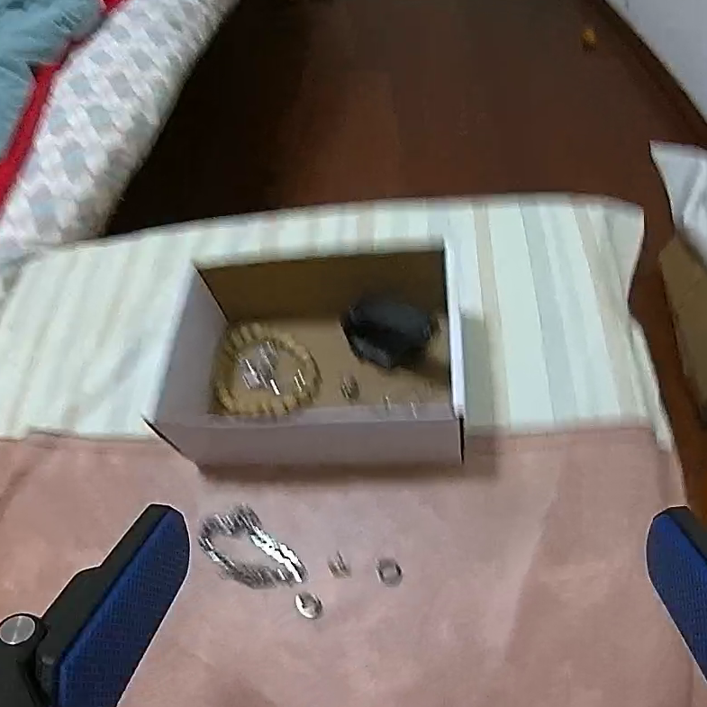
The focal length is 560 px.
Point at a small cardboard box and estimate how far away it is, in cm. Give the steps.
Pixel: (303, 298)
Edge pixels: (305, 258), (308, 465)
Size in pixels = √((308 - 305)² + (465 - 258)²) = 207 px
Actual size ≈ 13.6 cm
Depth = focal length · actual size / size in pixels = 560 · 13.6 / 207 = 36.8 cm
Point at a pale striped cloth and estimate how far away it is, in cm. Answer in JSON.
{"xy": [557, 355], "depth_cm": 37.7}
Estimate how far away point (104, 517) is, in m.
0.34
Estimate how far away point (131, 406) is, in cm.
38.5
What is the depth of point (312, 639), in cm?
28.8
